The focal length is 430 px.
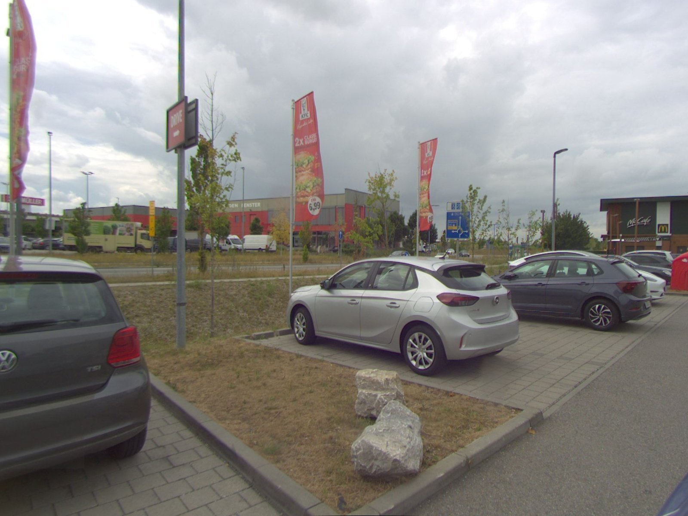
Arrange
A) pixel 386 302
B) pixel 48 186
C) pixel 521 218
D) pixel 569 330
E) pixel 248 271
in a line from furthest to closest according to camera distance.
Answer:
pixel 48 186
pixel 521 218
pixel 248 271
pixel 569 330
pixel 386 302

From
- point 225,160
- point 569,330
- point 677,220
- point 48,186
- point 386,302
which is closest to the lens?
point 386,302

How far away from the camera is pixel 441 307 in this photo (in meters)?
5.08

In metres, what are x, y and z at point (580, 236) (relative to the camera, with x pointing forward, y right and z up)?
(51.35, 29.23, 2.53)

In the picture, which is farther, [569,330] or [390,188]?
[390,188]

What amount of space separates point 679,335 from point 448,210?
1357 inches

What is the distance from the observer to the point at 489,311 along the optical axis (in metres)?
5.28

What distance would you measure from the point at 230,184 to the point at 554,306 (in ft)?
27.4

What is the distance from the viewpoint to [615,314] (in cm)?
802

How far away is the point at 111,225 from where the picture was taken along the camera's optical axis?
1770 inches

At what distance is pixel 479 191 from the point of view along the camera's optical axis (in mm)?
21374

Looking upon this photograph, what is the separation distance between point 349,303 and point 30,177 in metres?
7.09

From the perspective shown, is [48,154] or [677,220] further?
[677,220]

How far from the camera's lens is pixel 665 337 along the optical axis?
23.7 feet

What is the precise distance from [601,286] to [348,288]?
5.35 metres

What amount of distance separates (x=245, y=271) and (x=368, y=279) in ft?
53.2

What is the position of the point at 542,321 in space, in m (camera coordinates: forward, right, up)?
(9.14, 4.34, -1.33)

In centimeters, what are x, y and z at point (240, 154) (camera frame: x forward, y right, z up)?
(1119, -268, 259)

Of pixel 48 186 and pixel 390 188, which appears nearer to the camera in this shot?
pixel 390 188

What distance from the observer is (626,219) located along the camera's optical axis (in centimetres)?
6251

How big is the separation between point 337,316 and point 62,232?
46341 mm

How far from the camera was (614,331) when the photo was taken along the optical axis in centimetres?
786

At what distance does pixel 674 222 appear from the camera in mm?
59443
